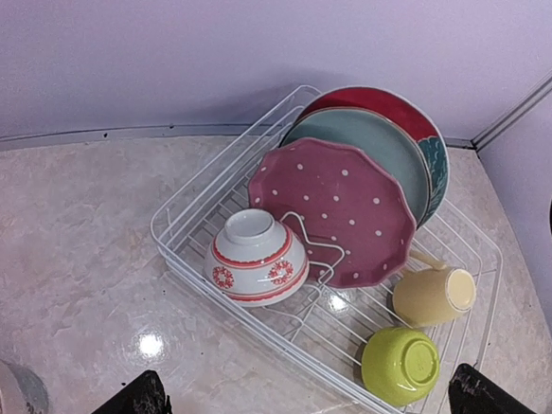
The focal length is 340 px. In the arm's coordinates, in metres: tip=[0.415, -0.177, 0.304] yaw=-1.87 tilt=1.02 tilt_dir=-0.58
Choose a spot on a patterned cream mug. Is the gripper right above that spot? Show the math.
Patterned cream mug: pixel (435, 295)
Going straight down, the gripper lands at: (200, 388)
Error right in the picture ≈ 0.256 m
Error up in the picture ≈ 0.105 m
Picture right, in the arm's axes = (cos(yaw), sin(yaw)) = (cos(-1.87), sin(-1.87)) = (-0.295, -0.956)
Picture up, in the arm's axes = (-sin(yaw), cos(yaw)) = (0.956, -0.295)
Move = error right * picture right + error up * picture up = 0.256 * (-0.295, -0.956) + 0.105 * (0.956, -0.295) = (0.025, -0.276) m
Target = tip + move = (0.415, -0.177) + (0.025, -0.276) = (0.440, -0.453) m
Distance to move = sqrt(0.025^2 + (-0.276)^2) = 0.277 m
Lined up (within 0.02 m)? 0.277 >= 0.02, so no
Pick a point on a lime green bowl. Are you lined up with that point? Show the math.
Lime green bowl: pixel (400, 361)
Going straight down, the gripper lands at: (200, 388)
Error right in the picture ≈ 0.218 m
Error up in the picture ≈ 0.030 m
Picture right, in the arm's axes = (cos(yaw), sin(yaw)) = (cos(-1.87), sin(-1.87)) = (-0.295, -0.956)
Picture up, in the arm's axes = (-sin(yaw), cos(yaw)) = (0.956, -0.295)
Move = error right * picture right + error up * picture up = 0.218 * (-0.295, -0.956) + 0.030 * (0.956, -0.295) = (-0.036, -0.217) m
Target = tip + move = (0.415, -0.177) + (-0.036, -0.217) = (0.379, -0.394) m
Distance to move = sqrt((-0.036)^2 + (-0.217)^2) = 0.220 m
Lined up (within 0.02 m)? 0.220 >= 0.02, so no
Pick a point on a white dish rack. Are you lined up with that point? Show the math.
White dish rack: pixel (321, 327)
Going straight down, the gripper lands at: (200, 388)
Error right in the picture ≈ 0.150 m
Error up in the picture ≈ 0.085 m
Picture right, in the arm's axes = (cos(yaw), sin(yaw)) = (cos(-1.87), sin(-1.87)) = (-0.295, -0.956)
Picture up, in the arm's axes = (-sin(yaw), cos(yaw)) = (0.956, -0.295)
Move = error right * picture right + error up * picture up = 0.150 * (-0.295, -0.956) + 0.085 * (0.956, -0.295) = (0.037, -0.168) m
Target = tip + move = (0.415, -0.177) + (0.037, -0.168) = (0.452, -0.345) m
Distance to move = sqrt(0.037^2 + (-0.168)^2) = 0.172 m
Lined up (within 0.02 m)? 0.172 >= 0.02, so no
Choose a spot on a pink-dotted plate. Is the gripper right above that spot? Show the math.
Pink-dotted plate: pixel (350, 204)
Going straight down, the gripper lands at: (200, 388)
Error right in the picture ≈ 0.124 m
Error up in the picture ≈ 0.187 m
Picture right, in the arm's axes = (cos(yaw), sin(yaw)) = (cos(-1.87), sin(-1.87)) = (-0.295, -0.956)
Picture up, in the arm's axes = (-sin(yaw), cos(yaw)) = (0.956, -0.295)
Move = error right * picture right + error up * picture up = 0.124 * (-0.295, -0.956) + 0.187 * (0.956, -0.295) = (0.142, -0.174) m
Target = tip + move = (0.415, -0.177) + (0.142, -0.174) = (0.557, -0.351) m
Distance to move = sqrt(0.142^2 + (-0.174)^2) = 0.225 m
Lined up (within 0.02 m)? 0.225 >= 0.02, so no
